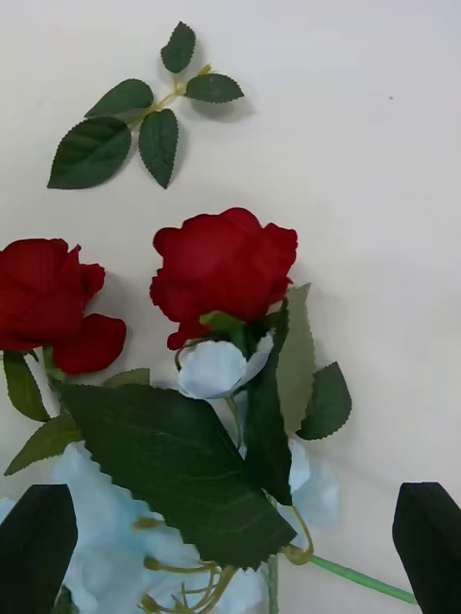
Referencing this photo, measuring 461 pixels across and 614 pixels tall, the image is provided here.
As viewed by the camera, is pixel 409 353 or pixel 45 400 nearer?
pixel 409 353

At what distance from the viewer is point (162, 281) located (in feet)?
0.653

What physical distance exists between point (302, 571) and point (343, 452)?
0.074 meters

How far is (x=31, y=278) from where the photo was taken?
212 mm

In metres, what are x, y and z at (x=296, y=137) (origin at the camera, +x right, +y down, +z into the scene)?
(0.048, -0.117, 0.257)

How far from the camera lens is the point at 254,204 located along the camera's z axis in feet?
0.841

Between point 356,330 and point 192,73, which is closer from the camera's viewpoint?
point 356,330

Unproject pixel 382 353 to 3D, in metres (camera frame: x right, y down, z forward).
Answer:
(0.095, 0.027, 0.228)

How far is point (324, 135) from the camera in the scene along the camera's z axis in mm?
253

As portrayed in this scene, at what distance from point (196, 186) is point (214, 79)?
0.077m

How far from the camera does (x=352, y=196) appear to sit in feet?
0.800

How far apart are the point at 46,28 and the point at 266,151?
0.226 m

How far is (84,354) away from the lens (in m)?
0.237

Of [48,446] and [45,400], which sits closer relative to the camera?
[48,446]

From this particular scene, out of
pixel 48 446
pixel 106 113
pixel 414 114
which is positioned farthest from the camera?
pixel 106 113

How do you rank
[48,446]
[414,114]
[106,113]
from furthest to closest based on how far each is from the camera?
[106,113] → [414,114] → [48,446]

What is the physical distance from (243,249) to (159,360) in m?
0.108

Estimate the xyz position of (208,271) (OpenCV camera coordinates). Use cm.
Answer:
(-0.8, -1.8, 18.5)

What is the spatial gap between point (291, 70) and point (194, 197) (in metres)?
0.113

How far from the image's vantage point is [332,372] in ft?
0.726

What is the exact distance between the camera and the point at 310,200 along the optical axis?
0.817ft

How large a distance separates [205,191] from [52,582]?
232mm

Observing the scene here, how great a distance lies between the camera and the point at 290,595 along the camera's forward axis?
22.0 centimetres
